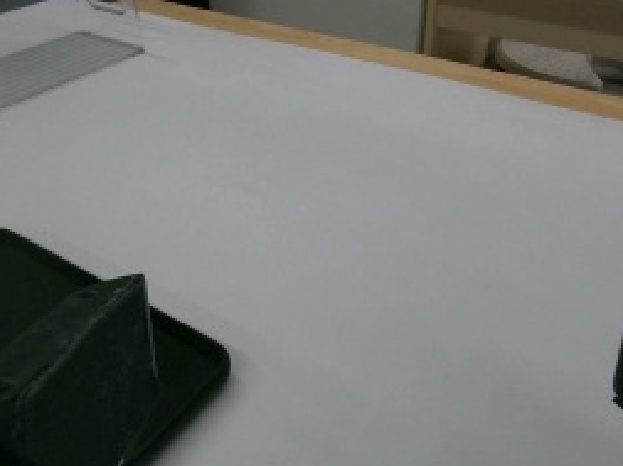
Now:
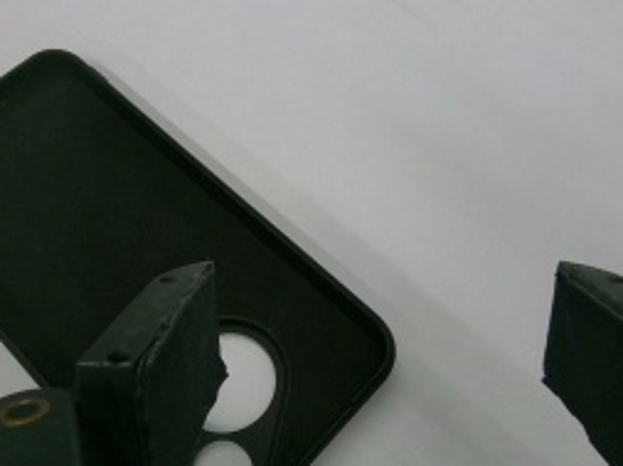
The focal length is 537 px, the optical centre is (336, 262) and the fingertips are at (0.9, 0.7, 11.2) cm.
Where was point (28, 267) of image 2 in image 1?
out of view
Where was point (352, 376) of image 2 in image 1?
[197, 386]
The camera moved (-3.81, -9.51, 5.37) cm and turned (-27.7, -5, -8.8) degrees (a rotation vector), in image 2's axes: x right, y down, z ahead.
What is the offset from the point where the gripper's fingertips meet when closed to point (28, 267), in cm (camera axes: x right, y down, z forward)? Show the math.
Match in image 1: out of view, so can't triangulate
Depth: about 16.8 cm
Right of the camera = (x - centre x) * depth / focal length = (28 - 336) * 16.8 / 537 = -9.6 cm
Down from the camera = (y - centre y) * depth / focal length = (267 - 262) * 16.8 / 537 = 0.2 cm
Offset = (right, down, depth) - fingertips = (-9.6, 0.2, 16.8) - (0.9, 0.7, 11.2) = (-10.5, -0.5, 5.6) cm
Between the fingers? no
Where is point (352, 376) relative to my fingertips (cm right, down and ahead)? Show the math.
Match in image 1: (197, 386)
Lens distortion: small
Corrected for the turn = (197, 386) rotated by (27.7, 5, 8.8) degrees = (248, 103)
Parallax in y = 103 - 376 = -273 px
Pixels from centre = 103 - 262 = -159 px
Depth = (focal length * move down - pixels from centre * move ahead) / parallax = (537 * (-9.51) - (-159) * 5.37) / (-273) = (-5106.87 - (-853.83)) / (-273) = -4253.04 / (-273) = 15.6 cm
Right of the camera = (x - centre x) * depth / focal length = (352 - 336) * 15.6 / 537 = 0.5 cm
Down from the camera = (y - centre y) * depth / focal length = (376 - 262) * 15.6 / 537 = 3.3 cm
Offset = (right, down, depth) - fingertips = (0.5, 3.3, 15.6) - (0.9, 0.7, 11.2) = (-0.4, 2.6, 4.4) cm
Between the fingers? no
